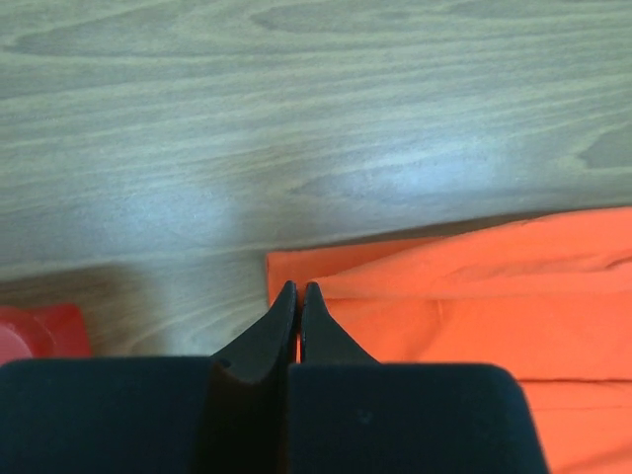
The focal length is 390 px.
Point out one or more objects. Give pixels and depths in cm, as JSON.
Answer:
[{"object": "wooden tabletop", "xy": [326, 178], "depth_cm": 22.4}]

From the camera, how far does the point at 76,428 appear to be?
0.100 ft

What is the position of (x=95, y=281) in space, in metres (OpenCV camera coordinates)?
(-0.122, 0.022, 0.209)

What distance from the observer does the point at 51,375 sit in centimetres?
3.3

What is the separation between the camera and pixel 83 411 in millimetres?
31

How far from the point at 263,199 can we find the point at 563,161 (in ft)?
0.640

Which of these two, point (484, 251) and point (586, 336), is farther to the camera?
point (586, 336)

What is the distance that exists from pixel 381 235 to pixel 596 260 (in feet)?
0.499

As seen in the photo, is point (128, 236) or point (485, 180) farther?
point (485, 180)

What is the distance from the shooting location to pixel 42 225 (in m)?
0.201

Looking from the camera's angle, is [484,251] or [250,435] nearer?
[250,435]

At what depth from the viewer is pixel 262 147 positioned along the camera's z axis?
216mm

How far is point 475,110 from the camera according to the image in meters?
0.234

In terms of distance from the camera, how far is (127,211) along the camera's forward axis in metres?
0.208

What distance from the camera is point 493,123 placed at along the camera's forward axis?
0.238 metres

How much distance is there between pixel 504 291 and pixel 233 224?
176 millimetres

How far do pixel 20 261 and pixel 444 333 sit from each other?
0.810ft

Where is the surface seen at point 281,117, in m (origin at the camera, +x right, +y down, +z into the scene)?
(-0.020, -0.070, 0.216)
